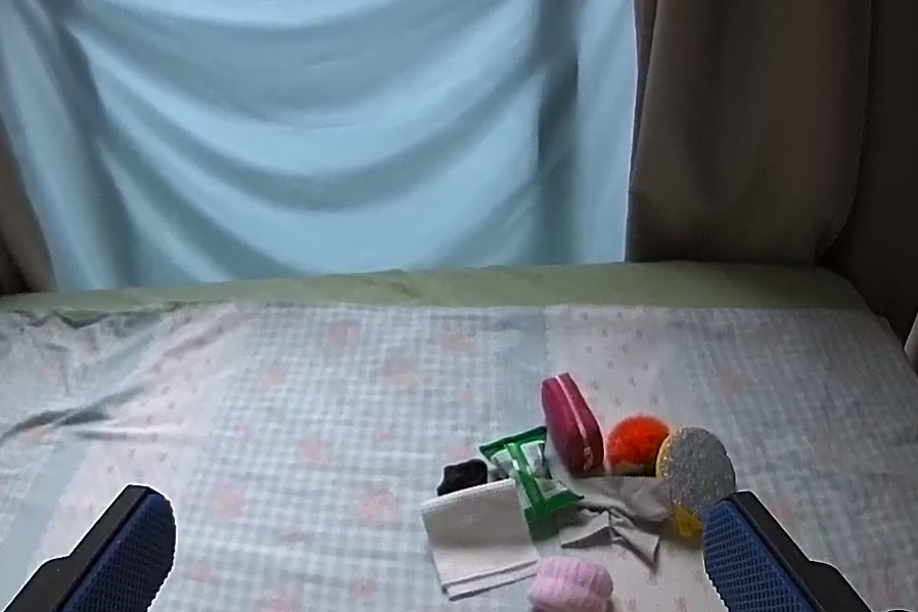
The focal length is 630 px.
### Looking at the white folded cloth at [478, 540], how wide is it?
10.1 cm

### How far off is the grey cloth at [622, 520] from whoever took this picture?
60.4 cm

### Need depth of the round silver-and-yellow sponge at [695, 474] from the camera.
58.9 cm

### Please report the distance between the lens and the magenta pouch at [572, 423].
64.4 cm

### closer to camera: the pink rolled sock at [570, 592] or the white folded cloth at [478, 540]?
The pink rolled sock

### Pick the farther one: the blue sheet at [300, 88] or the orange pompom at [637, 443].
The blue sheet

